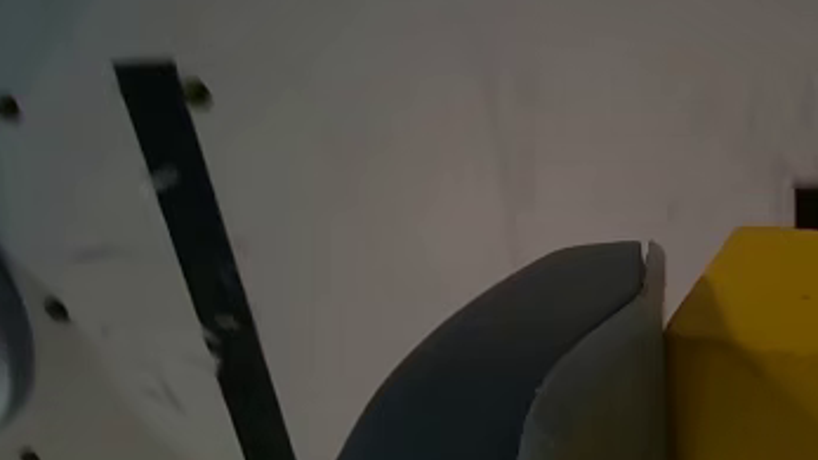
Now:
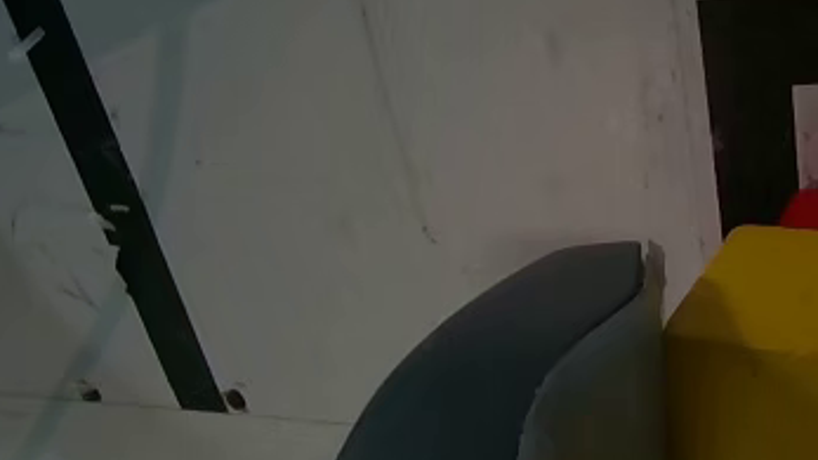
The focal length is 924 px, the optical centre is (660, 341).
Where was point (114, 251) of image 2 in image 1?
[215, 361]
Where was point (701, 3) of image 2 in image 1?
[793, 187]
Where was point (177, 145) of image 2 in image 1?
[299, 272]
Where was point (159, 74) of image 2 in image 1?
[291, 214]
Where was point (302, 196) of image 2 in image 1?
[419, 318]
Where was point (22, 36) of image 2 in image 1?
[152, 175]
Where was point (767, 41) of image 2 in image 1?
out of view
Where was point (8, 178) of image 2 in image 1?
[109, 294]
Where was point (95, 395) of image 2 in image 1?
out of view
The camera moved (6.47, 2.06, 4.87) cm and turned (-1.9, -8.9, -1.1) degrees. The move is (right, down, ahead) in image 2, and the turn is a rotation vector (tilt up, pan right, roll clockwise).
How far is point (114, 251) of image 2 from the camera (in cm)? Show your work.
In image 1: (215, 361)
Lens distortion: small
With the camera's turn undone = (215, 361) rotated by (1.9, 8.9, 1.1) degrees = (381, 323)
Shift in x = 381 - 114 = 267 px
Pixels from centre = 381 - 660 = -279 px
Depth = (focal length * move right - pixels from centre * move ahead) / shift = (924 * 6.47 - (-279) * 4.87) / 267 = (5978.28 - (-1358.73)) / 267 = 7337.01 / 267 = 27.5 cm
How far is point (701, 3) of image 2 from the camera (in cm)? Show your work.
In image 1: (793, 187)
Lens distortion: small
With the camera's turn undone = (793, 187) rotated by (1.9, 8.9, 1.1) degrees = (949, 153)
Shift in x = 949 - 701 = 248 px
Pixels from centre = 949 - 660 = 289 px
Depth = (focal length * move right - pixels from centre * move ahead) / shift = (924 * 6.47 - 289 * 4.87) / 248 = (5978.28 - 1407.43) / 248 = 4570.85 / 248 = 18.4 cm
